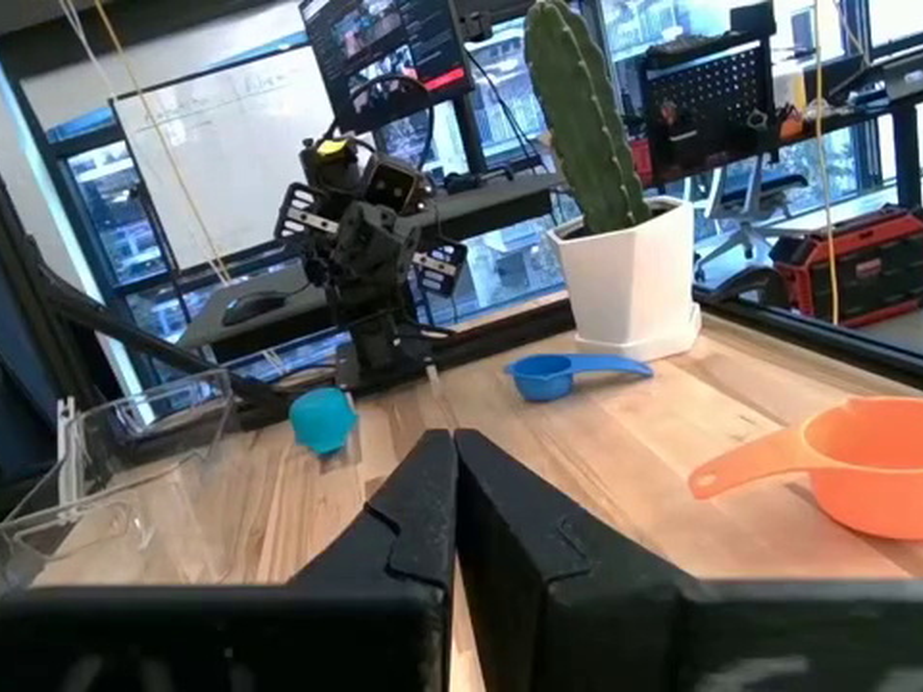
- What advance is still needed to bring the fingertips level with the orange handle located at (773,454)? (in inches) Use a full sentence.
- Counting only the direction the gripper points, the orange handle located at (773,454) is ahead of the jaw tips by 8.3 inches.
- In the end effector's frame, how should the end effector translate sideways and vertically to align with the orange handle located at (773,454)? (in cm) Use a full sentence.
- It's 20.1 centimeters right and 12.1 centimeters down in the gripper's frame.
